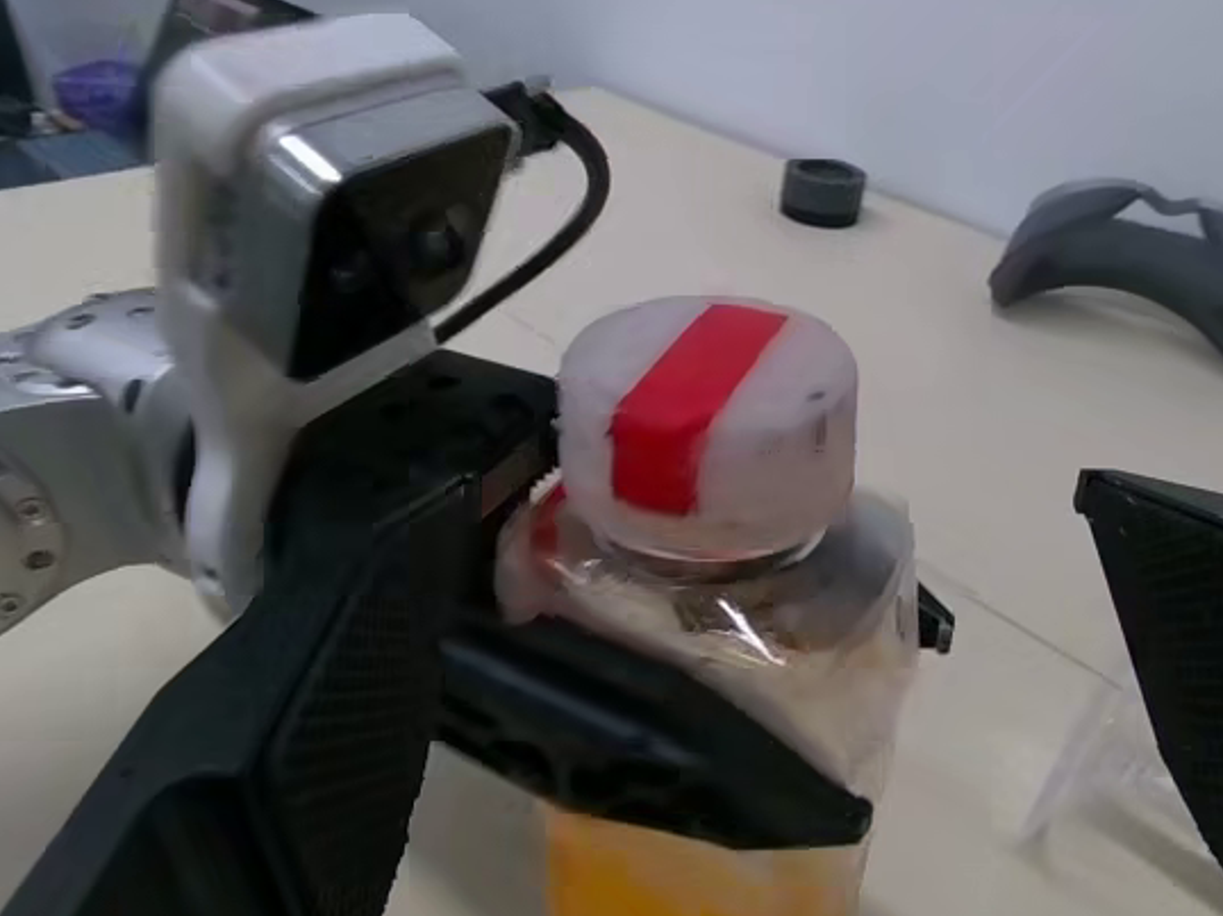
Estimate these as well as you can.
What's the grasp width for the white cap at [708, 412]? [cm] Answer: Around 4 cm
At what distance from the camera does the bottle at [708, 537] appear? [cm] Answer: Around 11 cm
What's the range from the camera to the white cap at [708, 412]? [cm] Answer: Around 11 cm
